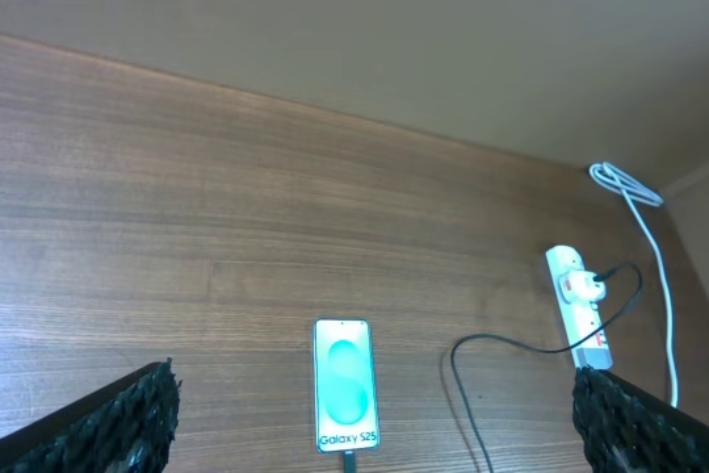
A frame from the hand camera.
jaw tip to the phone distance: 16.6 inches
